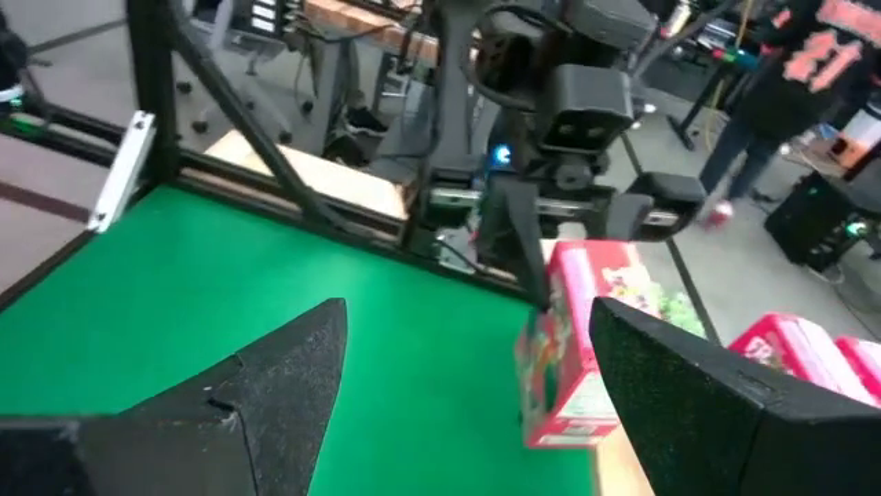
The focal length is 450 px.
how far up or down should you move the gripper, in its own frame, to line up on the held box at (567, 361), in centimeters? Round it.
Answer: 7 centimeters down
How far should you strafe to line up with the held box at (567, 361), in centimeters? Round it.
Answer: 5 centimeters to the right
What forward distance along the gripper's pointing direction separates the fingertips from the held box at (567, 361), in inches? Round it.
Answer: 4 inches
